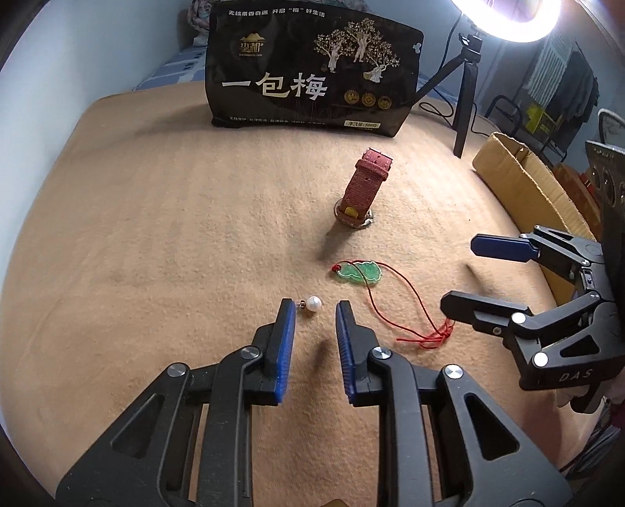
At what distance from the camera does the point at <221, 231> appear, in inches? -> It's about 6.2 inches away.
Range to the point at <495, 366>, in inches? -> Maybe 5.0 inches.
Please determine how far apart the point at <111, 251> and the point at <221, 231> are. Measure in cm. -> I'd say 9.0 centimetres.
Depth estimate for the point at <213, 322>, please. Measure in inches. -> Estimated at 4.8 inches.
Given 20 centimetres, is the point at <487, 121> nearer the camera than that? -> No
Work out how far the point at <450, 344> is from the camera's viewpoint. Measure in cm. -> It's roughly 13.6 centimetres from the lens.
